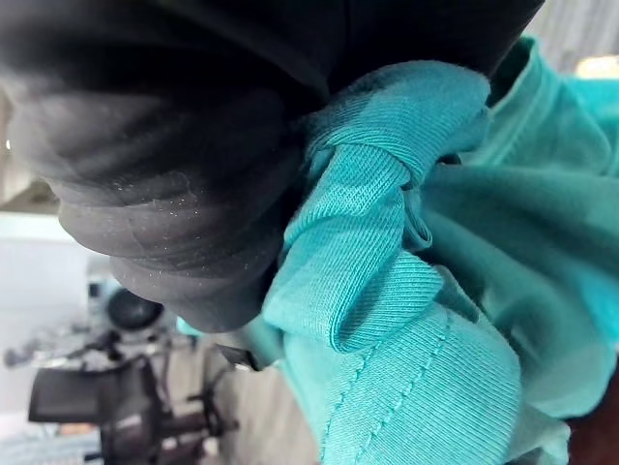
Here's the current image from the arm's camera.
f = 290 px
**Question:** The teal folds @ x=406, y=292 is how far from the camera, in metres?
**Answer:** Maybe 0.059m.

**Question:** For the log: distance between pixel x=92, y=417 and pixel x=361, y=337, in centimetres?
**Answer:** Roughly 161.4cm.

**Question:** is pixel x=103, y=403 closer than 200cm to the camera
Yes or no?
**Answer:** Yes.

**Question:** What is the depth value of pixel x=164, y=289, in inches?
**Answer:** Looks like 2.9in.

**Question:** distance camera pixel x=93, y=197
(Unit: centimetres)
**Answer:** Looks like 6.3cm.

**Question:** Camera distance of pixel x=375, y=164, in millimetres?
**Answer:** It's about 60mm away.

